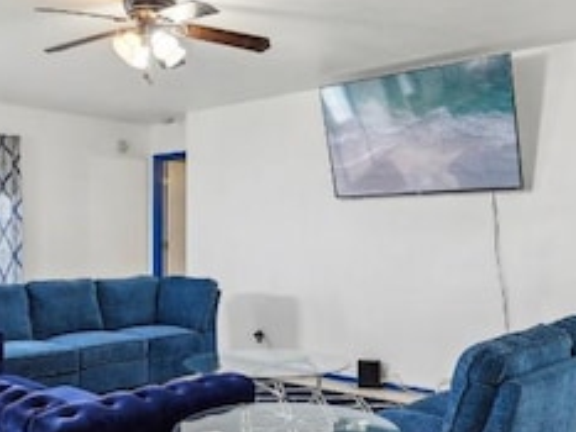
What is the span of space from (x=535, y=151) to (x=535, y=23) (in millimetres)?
926

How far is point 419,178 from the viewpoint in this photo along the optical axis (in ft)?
17.2

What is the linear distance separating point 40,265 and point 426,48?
14.2 ft

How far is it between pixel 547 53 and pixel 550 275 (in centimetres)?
148

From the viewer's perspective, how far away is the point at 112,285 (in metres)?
5.85

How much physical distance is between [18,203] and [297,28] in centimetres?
369

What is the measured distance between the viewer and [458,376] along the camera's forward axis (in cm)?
225

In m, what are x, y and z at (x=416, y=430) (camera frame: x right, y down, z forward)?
(0.47, 0.79, 2.55)

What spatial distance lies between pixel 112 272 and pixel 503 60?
186 inches

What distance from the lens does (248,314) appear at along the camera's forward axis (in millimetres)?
6503

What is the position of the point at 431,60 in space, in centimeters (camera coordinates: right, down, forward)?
(104, -112, 513)

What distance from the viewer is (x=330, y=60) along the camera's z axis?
5072mm

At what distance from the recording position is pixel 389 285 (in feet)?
18.1

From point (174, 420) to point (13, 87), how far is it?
4.30m

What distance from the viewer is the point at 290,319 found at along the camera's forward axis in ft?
20.2

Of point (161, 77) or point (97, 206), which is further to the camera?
point (97, 206)

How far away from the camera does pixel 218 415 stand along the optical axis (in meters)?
2.56

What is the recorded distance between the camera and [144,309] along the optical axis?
593cm

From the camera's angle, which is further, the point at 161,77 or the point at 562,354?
the point at 161,77

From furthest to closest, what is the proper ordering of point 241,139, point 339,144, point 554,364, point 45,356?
point 241,139
point 339,144
point 45,356
point 554,364

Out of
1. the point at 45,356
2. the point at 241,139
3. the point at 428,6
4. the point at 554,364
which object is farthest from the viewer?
the point at 241,139

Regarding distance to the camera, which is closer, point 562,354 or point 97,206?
point 562,354

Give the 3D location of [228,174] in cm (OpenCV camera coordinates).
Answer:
(-57, -40, 671)
